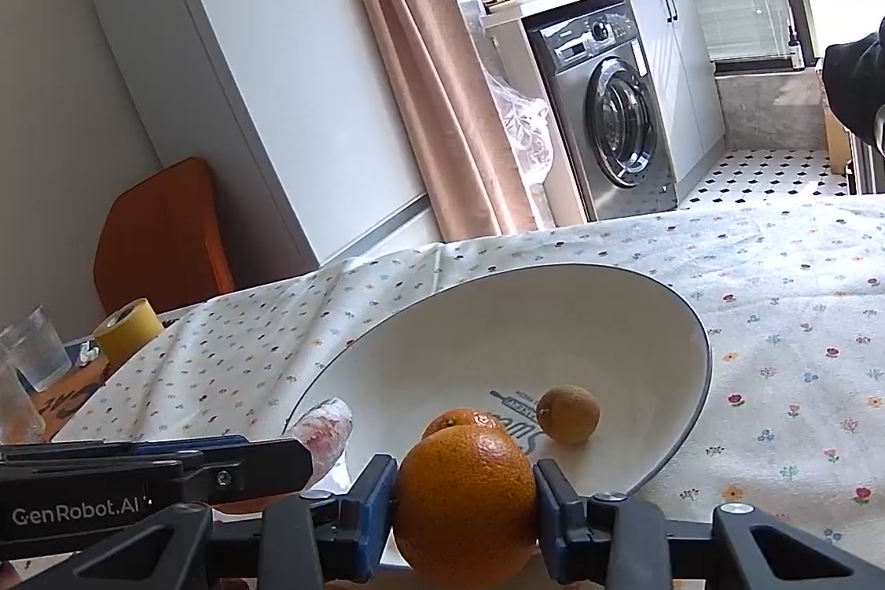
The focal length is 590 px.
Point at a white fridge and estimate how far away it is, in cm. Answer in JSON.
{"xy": [234, 20], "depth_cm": 91.7}
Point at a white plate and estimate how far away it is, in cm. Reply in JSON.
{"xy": [487, 343], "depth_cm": 33.8}
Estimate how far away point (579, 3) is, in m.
1.620
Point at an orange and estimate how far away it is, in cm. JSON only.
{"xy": [465, 521], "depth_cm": 11.8}
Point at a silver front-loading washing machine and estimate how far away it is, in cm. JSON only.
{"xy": [592, 62], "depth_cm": 165.8}
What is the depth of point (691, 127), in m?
2.200
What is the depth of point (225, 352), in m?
0.506
